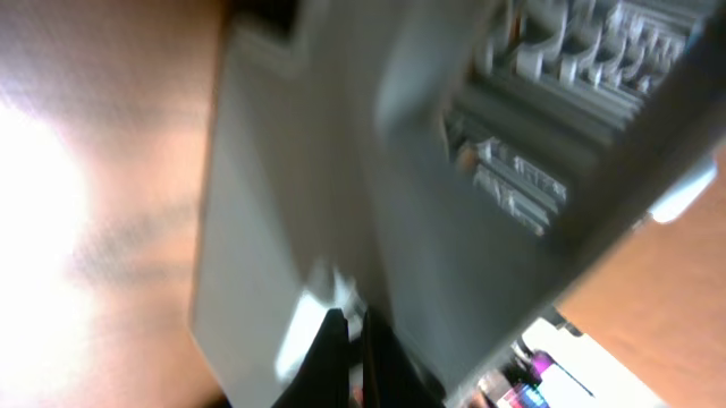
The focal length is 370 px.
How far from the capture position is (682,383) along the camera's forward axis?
570 millimetres

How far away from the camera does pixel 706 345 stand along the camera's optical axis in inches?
21.48

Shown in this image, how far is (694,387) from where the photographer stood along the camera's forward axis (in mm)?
559

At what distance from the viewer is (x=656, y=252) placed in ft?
1.89

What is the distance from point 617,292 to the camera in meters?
0.62

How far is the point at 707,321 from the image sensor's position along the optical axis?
54.2cm

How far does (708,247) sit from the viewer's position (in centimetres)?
53.4

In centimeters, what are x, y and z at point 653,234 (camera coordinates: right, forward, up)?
(46.6, 57.7, -5.0)

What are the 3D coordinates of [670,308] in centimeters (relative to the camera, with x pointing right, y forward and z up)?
(48.8, 57.1, -16.7)

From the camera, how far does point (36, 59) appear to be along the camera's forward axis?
0.08 meters

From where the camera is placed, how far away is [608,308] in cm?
63.0
